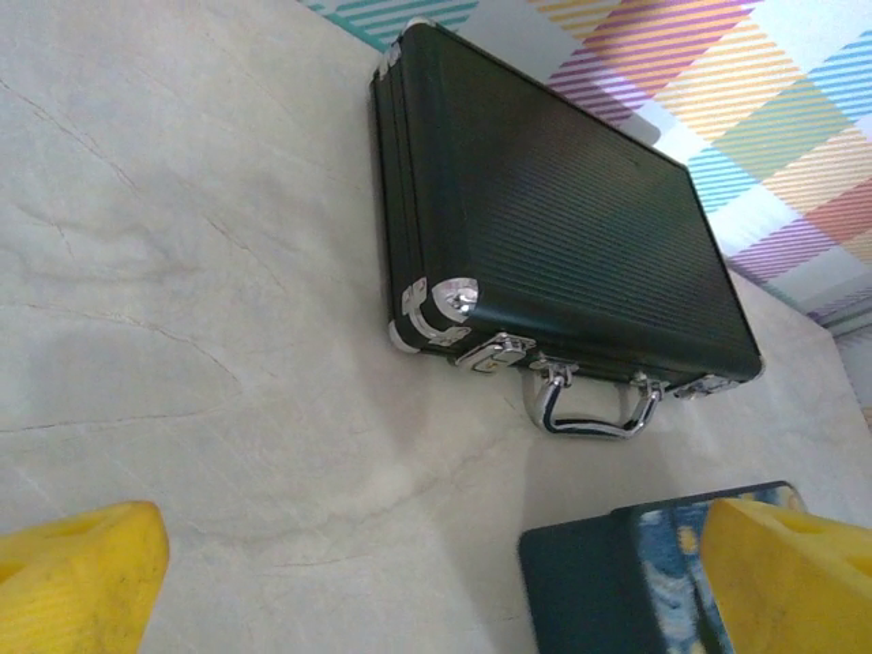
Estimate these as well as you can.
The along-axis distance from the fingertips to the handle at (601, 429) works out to 21.3 cm.
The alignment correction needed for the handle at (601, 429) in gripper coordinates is 11.2 cm right and 13.8 cm down.
